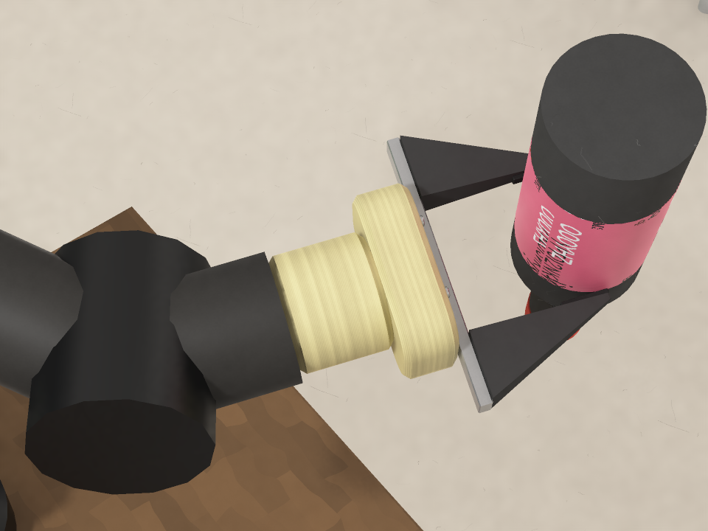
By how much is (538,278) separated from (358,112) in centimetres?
165.9

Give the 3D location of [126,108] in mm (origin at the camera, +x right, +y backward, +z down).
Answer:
(-362, -2268, -251)

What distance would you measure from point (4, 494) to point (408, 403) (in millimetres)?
1146

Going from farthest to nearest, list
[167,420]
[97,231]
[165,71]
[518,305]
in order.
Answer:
1. [165,71]
2. [518,305]
3. [97,231]
4. [167,420]

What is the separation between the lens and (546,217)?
1.858ft

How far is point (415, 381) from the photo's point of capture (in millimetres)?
1954

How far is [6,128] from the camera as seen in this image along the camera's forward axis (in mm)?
2242

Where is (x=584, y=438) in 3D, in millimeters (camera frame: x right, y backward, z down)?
(307, -1899, 231)

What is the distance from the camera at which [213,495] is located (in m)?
0.86

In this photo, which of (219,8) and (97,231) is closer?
(97,231)

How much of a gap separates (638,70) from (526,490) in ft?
4.54

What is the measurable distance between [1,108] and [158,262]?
5.759 ft

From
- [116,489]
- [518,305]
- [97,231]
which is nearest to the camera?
[116,489]

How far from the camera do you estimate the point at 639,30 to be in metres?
2.37

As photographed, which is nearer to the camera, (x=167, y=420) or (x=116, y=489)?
(x=167, y=420)

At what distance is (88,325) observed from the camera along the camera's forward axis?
57.4 centimetres

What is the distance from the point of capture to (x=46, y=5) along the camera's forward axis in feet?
7.92

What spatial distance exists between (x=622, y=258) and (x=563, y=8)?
1.89m

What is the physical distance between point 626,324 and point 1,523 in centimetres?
133.6

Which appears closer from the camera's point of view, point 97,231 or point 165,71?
point 97,231

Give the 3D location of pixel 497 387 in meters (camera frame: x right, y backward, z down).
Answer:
(0.060, -0.592, 0.051)

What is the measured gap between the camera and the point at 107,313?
577mm

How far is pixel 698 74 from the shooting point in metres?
2.31
